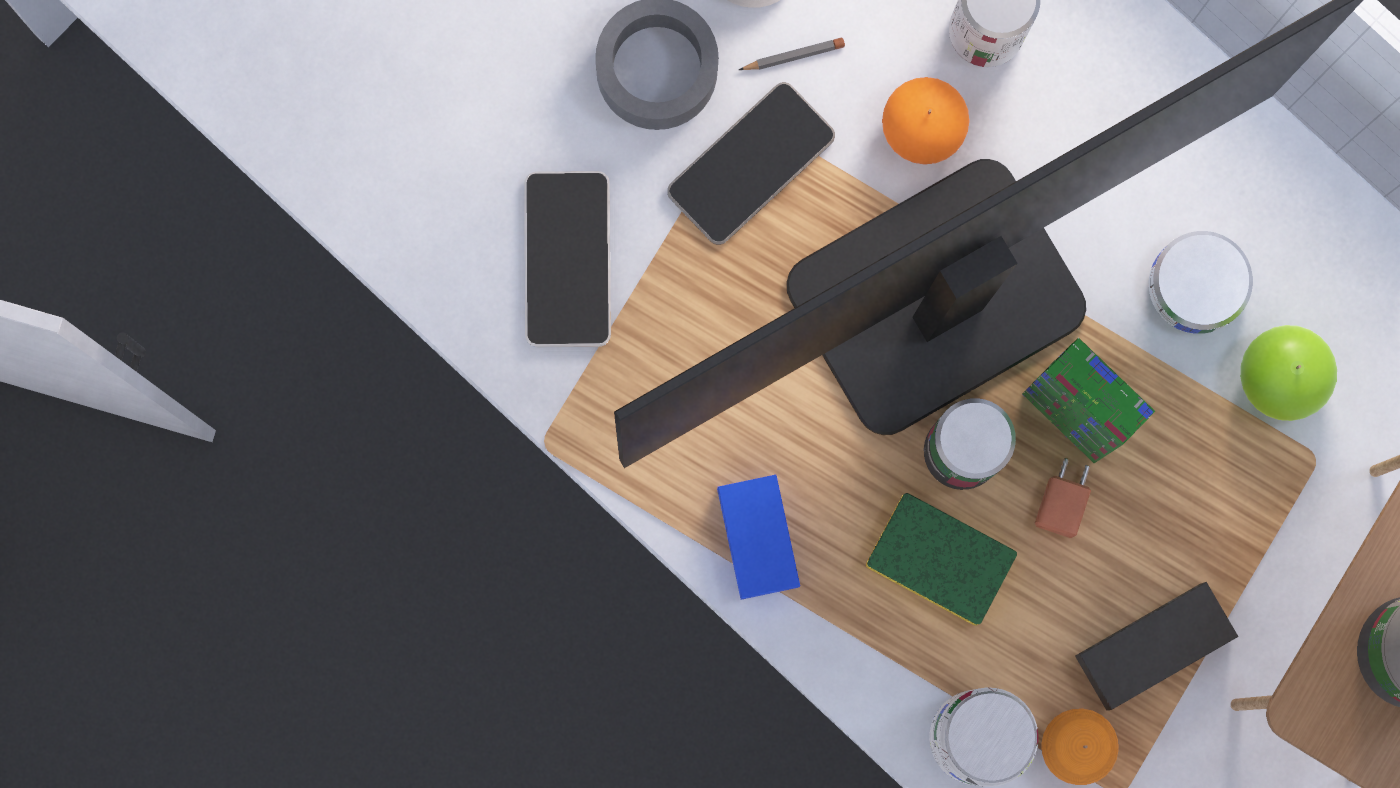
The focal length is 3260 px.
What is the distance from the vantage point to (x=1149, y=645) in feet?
8.97

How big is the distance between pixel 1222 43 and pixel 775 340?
83.8 cm

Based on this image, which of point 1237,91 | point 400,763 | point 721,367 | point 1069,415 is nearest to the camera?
point 721,367

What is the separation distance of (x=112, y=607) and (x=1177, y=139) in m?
1.54

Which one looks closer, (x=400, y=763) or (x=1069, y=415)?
(x=1069, y=415)

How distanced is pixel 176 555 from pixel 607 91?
110.8cm

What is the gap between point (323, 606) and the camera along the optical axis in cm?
364.3

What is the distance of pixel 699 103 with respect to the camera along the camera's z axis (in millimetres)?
2770

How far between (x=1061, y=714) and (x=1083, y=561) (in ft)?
0.45

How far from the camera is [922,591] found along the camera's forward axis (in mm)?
2742

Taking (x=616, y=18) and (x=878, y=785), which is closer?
(x=616, y=18)

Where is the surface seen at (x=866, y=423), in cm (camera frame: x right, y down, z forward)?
(14.2, 2.5, 277.3)

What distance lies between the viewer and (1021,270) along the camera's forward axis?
2.79 m

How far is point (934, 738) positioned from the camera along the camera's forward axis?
2701 millimetres

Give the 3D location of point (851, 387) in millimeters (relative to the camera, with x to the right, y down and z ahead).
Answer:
(129, -6, 2776)

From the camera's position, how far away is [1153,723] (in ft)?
9.05

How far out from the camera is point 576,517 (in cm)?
365.8
